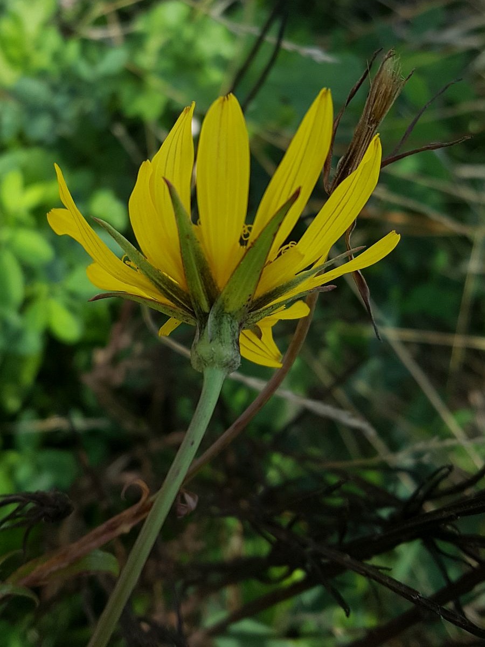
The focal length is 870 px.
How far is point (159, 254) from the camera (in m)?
0.119
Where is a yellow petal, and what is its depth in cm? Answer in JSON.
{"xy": [222, 185], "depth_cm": 11.6}
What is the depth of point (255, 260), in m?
0.112
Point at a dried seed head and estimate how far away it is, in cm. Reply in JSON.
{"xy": [372, 113], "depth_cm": 11.3}
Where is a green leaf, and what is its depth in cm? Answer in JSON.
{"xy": [193, 260], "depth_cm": 11.5}
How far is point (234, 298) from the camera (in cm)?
11.6
